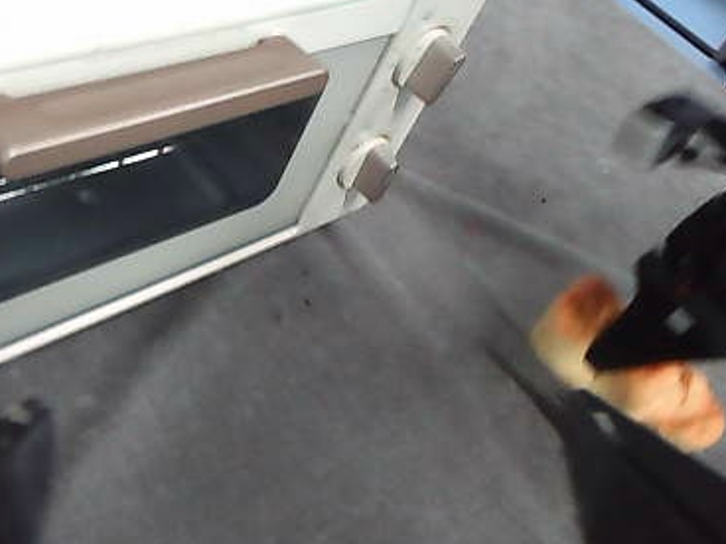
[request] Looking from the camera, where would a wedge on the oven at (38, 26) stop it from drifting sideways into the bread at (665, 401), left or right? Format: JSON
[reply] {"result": "right"}
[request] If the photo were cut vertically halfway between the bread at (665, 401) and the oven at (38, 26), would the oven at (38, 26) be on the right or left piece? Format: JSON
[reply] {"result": "left"}
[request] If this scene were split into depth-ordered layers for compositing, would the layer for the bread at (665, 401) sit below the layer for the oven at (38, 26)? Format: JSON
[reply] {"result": "yes"}
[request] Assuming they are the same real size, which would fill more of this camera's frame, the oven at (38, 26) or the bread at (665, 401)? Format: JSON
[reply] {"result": "the oven"}
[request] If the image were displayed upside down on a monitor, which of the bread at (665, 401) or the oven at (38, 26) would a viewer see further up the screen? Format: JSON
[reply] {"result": "the bread"}
